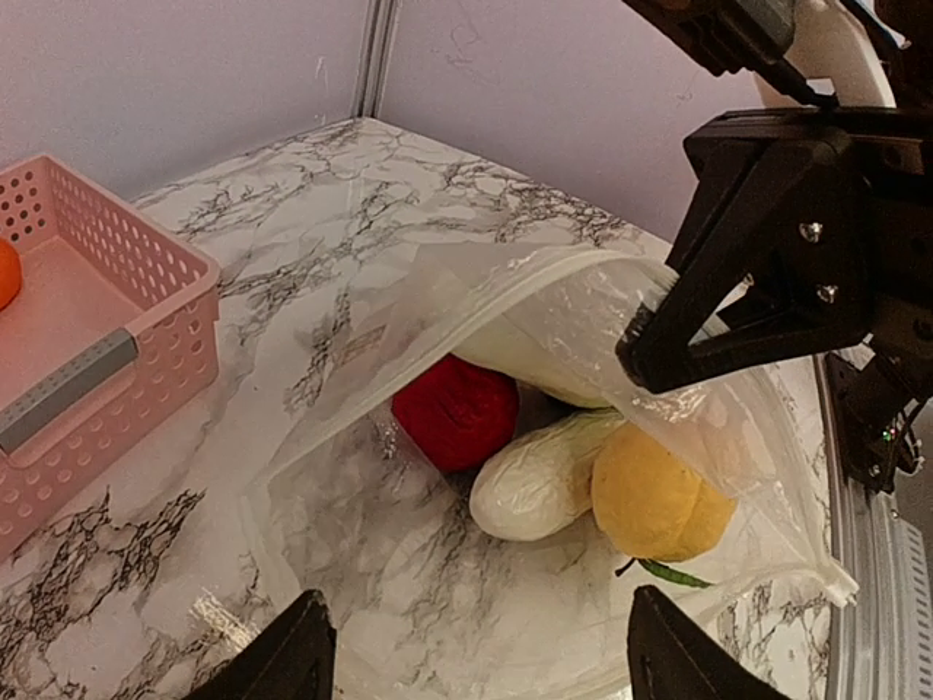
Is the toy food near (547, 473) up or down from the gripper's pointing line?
down
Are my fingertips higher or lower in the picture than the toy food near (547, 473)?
lower
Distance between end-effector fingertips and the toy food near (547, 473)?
14.1 centimetres
